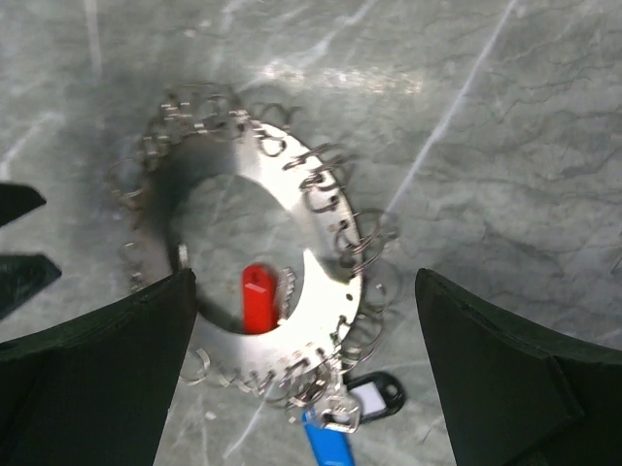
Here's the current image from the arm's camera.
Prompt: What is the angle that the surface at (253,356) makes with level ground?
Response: 3 deg.

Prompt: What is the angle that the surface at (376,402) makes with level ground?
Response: 2 deg.

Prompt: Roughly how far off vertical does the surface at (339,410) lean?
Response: 86 deg.

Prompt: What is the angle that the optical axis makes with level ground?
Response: 59 deg.

